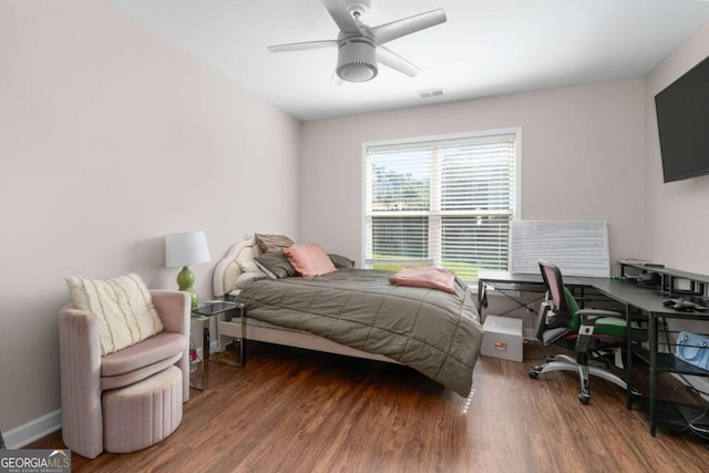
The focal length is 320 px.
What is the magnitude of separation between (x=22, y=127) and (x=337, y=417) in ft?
8.01

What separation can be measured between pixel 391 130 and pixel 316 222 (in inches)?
63.2

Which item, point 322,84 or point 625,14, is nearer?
point 625,14

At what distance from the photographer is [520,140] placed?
11.7 ft

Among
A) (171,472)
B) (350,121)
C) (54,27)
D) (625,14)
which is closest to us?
(171,472)

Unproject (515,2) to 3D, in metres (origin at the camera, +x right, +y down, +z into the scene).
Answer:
(1.08, -1.56, 2.12)

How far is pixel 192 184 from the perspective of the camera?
9.30 feet

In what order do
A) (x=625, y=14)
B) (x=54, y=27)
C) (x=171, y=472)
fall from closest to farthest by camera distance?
(x=171, y=472) < (x=54, y=27) < (x=625, y=14)

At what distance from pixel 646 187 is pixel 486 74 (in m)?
1.94

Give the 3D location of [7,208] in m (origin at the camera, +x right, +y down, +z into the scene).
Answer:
(-1.83, -0.15, 1.68)

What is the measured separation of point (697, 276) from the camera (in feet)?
7.36

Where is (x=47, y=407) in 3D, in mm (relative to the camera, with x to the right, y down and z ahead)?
(-1783, 989, 1843)

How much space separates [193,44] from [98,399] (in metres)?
2.63

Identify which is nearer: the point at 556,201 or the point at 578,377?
the point at 578,377

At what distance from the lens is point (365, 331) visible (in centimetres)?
235

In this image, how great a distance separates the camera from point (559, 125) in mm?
3410

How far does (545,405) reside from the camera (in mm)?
2117

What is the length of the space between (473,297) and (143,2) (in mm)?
3959

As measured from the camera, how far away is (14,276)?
171 cm

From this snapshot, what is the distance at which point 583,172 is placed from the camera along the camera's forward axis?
3344 mm

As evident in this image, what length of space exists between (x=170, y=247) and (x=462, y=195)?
124 inches

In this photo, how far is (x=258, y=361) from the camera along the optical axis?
2854 mm

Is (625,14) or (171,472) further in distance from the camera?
(625,14)
